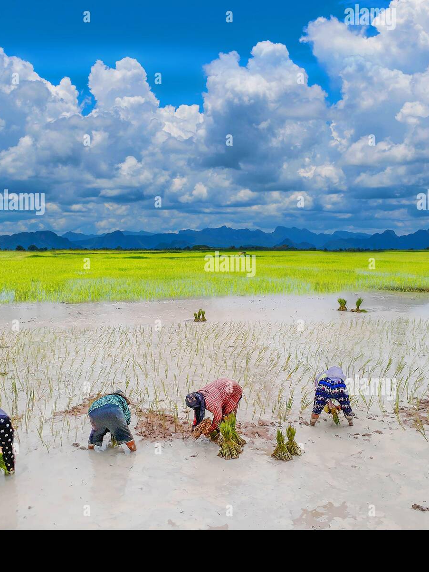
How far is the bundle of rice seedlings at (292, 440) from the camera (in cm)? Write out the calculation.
Endpoints: (288, 425), (297, 455)
Physical size ≈ 36.0 cm
Apparent size = √((297 - 288)² + (455 - 425)²) = 31 px
Focal length ≈ 450 px
Depth = focal length · physical size / apparent size = 450 · 36.0 / 31 = 522.6 cm
